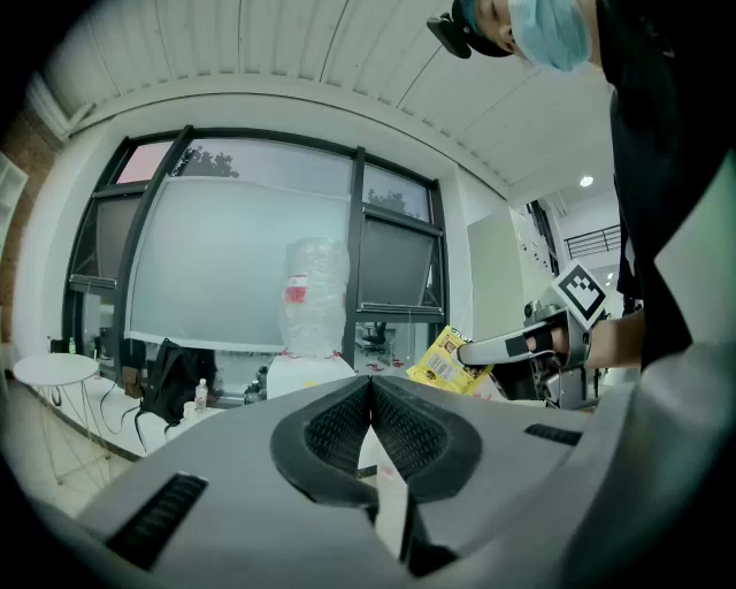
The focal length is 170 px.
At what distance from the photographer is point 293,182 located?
130.2 cm

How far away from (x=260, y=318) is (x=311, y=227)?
2.622ft

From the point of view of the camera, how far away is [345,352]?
1.193 metres

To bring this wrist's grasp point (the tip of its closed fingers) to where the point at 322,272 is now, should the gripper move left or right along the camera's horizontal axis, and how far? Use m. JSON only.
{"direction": "left", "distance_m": 0.184}

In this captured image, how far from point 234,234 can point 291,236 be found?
0.447m

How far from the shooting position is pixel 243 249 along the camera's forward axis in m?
1.100

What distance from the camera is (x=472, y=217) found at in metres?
1.597

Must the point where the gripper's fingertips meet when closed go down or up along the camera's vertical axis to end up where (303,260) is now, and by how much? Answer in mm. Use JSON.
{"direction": "up", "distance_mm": 177}

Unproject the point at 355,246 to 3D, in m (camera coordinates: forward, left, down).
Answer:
(1.360, 0.104, -0.370)

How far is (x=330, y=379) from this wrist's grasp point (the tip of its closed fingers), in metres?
0.553

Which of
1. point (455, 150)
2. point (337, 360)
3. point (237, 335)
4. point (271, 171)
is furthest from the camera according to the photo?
point (455, 150)

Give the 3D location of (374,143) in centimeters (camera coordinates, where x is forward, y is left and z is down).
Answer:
(146.6, -5.6, -154.7)

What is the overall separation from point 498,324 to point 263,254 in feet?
6.063

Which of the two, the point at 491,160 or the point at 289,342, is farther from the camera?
the point at 491,160

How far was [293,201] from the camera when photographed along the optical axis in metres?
1.283

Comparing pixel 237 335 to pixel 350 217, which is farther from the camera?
pixel 350 217

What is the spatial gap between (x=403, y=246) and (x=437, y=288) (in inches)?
22.00

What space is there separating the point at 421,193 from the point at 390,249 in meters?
1.010

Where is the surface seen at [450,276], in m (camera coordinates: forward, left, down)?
(1.657, -0.822, -0.164)

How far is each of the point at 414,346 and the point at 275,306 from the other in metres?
1.548

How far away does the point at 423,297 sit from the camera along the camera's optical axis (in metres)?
1.735

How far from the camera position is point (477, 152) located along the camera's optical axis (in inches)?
65.67

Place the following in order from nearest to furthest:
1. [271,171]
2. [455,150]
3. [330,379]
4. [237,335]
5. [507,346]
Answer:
[507,346]
[330,379]
[237,335]
[271,171]
[455,150]

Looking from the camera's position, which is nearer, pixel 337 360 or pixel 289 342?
pixel 289 342

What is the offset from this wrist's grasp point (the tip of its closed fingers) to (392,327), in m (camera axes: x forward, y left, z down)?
(1.778, -0.256, 0.328)

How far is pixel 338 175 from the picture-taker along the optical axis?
4.858ft

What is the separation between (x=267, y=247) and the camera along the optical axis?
117.1cm
